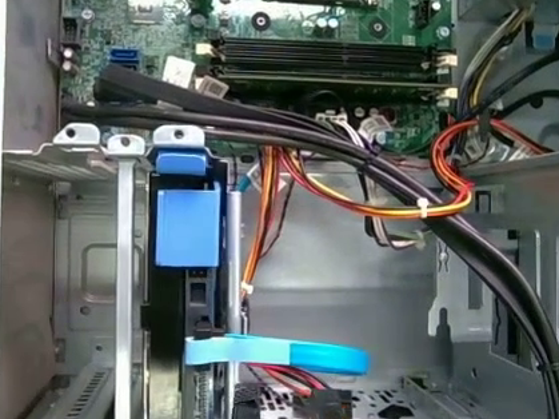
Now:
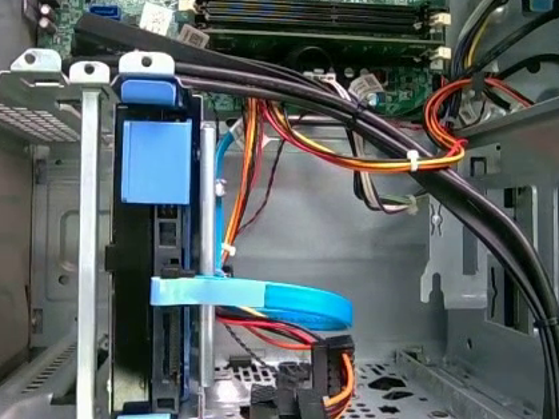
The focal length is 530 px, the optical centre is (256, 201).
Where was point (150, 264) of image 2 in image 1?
[181, 321]
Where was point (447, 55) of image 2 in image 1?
[454, 95]
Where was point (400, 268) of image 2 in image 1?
[408, 297]
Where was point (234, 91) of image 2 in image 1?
[252, 140]
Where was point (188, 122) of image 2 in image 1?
[217, 188]
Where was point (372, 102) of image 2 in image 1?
[382, 140]
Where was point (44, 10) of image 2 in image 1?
[67, 53]
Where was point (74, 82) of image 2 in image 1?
[111, 153]
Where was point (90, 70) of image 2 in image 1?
[126, 142]
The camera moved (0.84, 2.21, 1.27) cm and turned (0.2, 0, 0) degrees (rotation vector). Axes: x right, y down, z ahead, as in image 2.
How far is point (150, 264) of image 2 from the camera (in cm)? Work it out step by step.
In image 1: (181, 321)
Lens distortion: small
With the camera's turn undone = (181, 321) rotated by (-0.2, 0, 0) degrees = (181, 323)
Shift in y = 323 − 264 = 59 px
Pixels from centre = 323 − 201 = 122 px
Depth = (focal length × move down − pixels from centre × move ahead) ÷ shift = (530 × 2.21 − 122 × 1.27) ÷ 59 = (1171.3 − 154.94) ÷ 59 = 1016.36 ÷ 59 = 17.2 cm
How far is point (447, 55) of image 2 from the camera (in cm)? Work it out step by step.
In image 1: (454, 95)
Lens distortion: small
With the camera's turn undone = (454, 95) rotated by (-0.2, 0, 0) degrees = (454, 97)
Shift in y = 97 − 55 = 42 px
Pixels from centre = 97 − 201 = -104 px
Depth = (focal length × move down − pixels from centre × move ahead) ÷ shift = (530 × 2.21 − (-104) × 1.27) ÷ 42 = (1171.3 − (-132.08)) ÷ 42 = 1303.38 ÷ 42 = 31.0 cm
